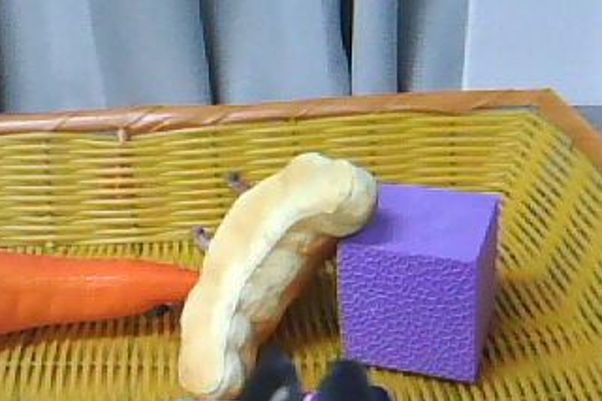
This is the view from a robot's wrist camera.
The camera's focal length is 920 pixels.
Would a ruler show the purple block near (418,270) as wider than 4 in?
no
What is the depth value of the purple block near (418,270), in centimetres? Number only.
37.3
